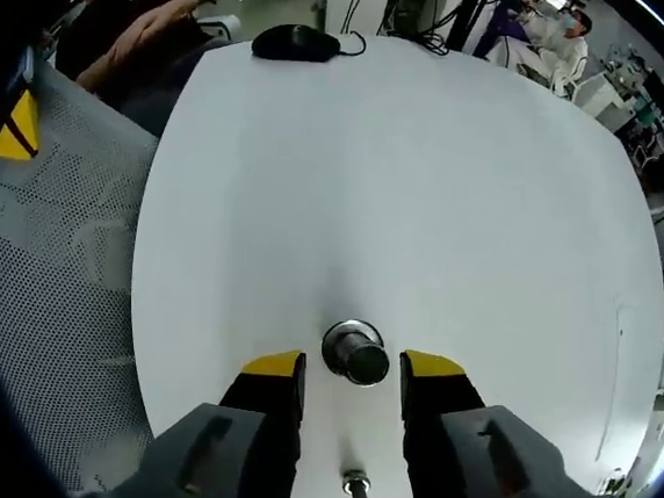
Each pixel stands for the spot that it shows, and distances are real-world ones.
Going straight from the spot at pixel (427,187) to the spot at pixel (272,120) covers 15.1 cm.
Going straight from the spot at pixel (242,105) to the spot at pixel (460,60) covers 32.4 cm.
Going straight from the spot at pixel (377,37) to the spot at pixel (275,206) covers 30.7 cm.
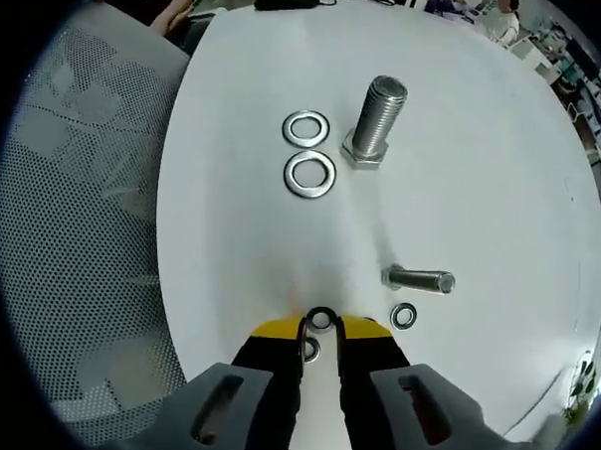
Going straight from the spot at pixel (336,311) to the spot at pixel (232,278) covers 7.0 cm.
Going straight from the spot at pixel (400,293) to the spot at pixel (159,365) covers 20.5 cm.
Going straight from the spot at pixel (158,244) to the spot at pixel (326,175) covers 13.8 cm.
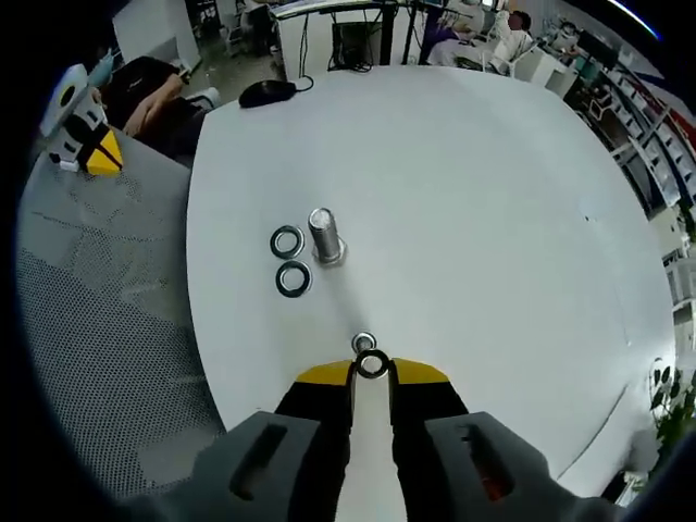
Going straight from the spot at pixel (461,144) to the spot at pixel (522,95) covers 44.1 cm.
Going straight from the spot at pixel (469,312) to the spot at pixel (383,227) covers 12.0 cm.
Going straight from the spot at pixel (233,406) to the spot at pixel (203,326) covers 8.6 cm.
